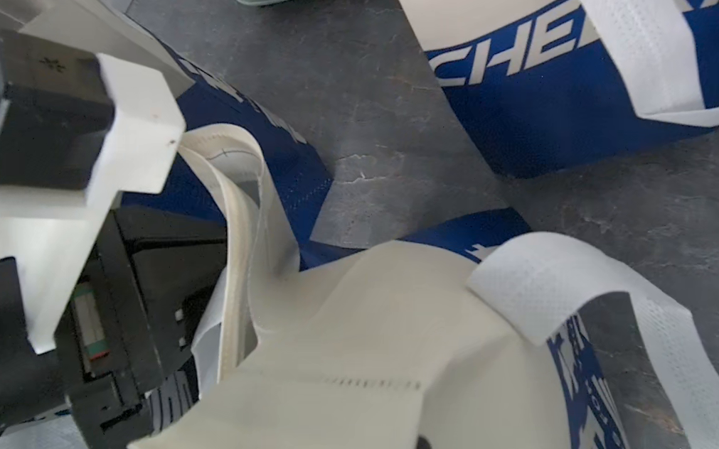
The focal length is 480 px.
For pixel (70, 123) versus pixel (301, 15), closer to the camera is pixel (70, 123).
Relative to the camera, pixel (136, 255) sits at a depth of 7.8 in.
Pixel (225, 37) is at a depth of 21.3 in.
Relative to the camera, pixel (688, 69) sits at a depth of 6.3 in.
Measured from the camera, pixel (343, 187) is 17.3 in away.
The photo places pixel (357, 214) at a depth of 16.9 in.
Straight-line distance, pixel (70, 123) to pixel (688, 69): 7.9 in.
